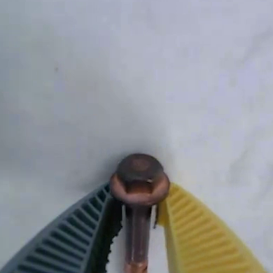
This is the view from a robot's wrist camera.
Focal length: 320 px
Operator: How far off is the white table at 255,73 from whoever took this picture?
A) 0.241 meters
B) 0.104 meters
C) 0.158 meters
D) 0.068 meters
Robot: B
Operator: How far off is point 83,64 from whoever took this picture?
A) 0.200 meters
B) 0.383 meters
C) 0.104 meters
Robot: C
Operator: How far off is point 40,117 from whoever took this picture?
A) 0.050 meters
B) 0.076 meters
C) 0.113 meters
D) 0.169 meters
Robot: C
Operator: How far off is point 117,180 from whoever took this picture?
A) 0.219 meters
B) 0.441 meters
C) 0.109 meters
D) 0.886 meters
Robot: C
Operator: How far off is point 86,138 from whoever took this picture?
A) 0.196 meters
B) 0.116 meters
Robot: B
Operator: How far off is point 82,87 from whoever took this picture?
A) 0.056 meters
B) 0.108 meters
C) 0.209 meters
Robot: B
